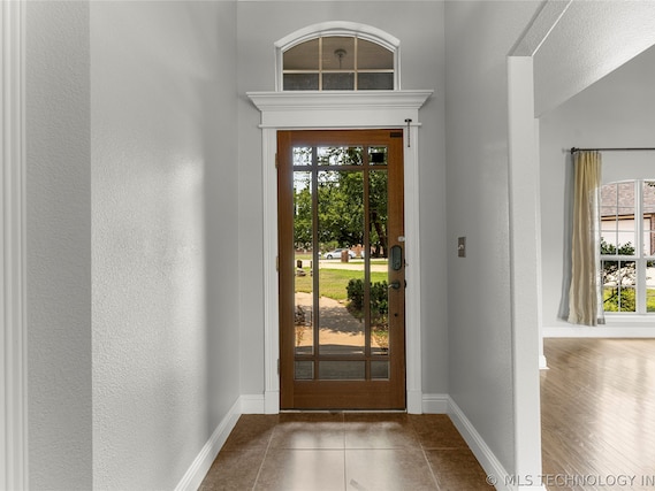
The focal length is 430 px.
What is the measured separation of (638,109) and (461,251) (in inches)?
186

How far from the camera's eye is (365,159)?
3235 mm

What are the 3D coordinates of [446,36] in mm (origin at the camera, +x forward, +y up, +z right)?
(3190, 1584, 898)

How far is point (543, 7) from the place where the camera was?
1.67m

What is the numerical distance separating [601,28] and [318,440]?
110 inches

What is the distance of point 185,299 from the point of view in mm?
2115

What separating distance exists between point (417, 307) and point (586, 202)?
3.73 meters

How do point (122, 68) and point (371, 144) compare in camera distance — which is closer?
point (122, 68)

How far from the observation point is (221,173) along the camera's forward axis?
279 centimetres

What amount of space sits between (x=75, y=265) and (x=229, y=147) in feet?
6.10

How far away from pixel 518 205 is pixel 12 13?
200cm

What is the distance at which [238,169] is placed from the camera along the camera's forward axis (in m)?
3.26

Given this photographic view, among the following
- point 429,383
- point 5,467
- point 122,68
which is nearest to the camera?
point 5,467

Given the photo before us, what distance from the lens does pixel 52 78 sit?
128 centimetres

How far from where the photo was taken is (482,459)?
2372 mm

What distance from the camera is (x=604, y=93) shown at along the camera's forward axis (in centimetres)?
562

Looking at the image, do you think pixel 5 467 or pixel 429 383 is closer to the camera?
pixel 5 467

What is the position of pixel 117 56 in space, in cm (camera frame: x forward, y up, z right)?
(150, 66, -73)

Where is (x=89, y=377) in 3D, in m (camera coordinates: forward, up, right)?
(1.31, -0.40, -0.72)

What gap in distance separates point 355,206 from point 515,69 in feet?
4.98

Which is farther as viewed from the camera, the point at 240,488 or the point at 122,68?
the point at 240,488

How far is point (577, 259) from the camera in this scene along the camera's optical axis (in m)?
5.50

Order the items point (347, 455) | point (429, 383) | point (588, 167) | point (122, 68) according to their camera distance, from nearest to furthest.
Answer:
point (122, 68)
point (347, 455)
point (429, 383)
point (588, 167)
